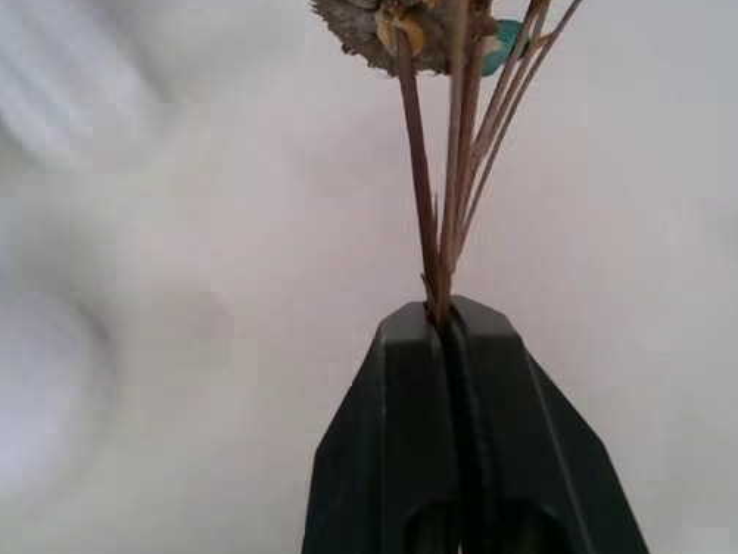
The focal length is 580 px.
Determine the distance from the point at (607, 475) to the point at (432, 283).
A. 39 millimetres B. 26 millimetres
A. 39 millimetres
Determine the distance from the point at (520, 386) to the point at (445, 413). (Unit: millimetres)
10 millimetres.
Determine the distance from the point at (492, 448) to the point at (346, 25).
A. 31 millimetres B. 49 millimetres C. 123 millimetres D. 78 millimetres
D. 78 millimetres
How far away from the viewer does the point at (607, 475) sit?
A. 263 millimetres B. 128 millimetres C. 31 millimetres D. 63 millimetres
D. 63 millimetres
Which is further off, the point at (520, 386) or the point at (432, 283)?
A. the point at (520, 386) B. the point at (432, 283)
B. the point at (432, 283)
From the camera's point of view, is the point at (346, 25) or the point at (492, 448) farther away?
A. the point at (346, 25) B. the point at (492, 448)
A. the point at (346, 25)
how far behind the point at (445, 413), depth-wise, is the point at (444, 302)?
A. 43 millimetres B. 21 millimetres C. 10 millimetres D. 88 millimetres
B. 21 millimetres
